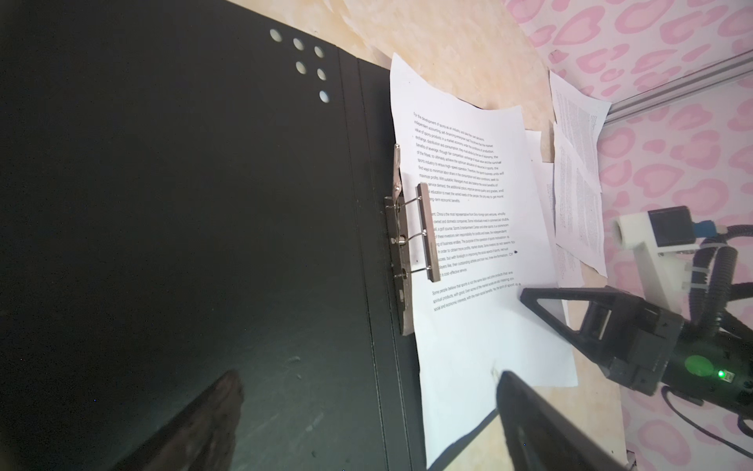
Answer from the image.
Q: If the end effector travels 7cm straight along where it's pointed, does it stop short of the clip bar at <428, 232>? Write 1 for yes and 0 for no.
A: 1
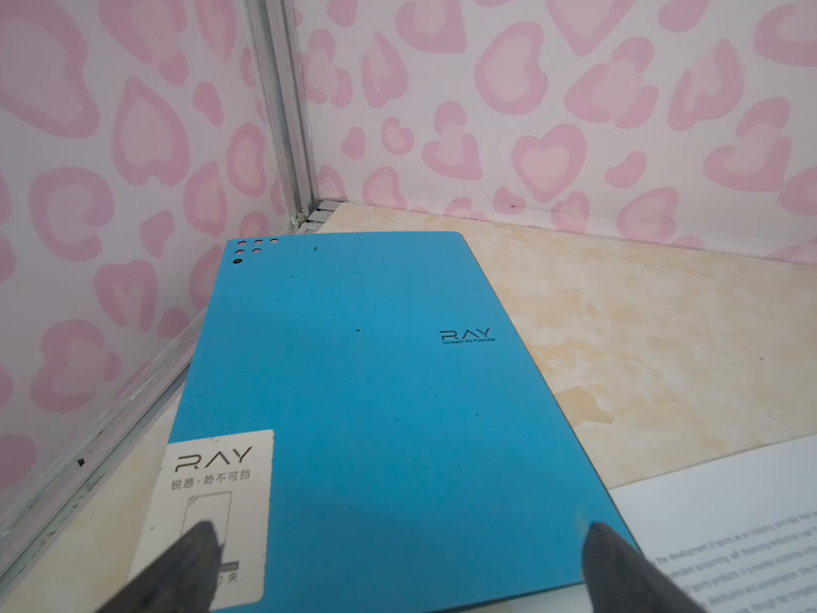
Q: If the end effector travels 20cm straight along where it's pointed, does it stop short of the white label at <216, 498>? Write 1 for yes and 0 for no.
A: 0
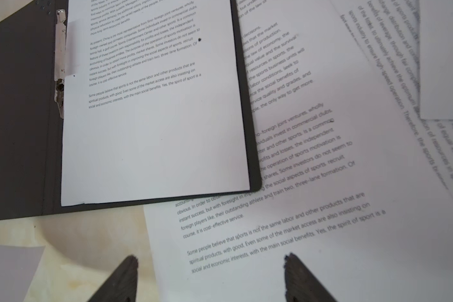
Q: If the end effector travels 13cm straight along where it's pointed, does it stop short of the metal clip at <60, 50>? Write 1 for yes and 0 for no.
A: 1
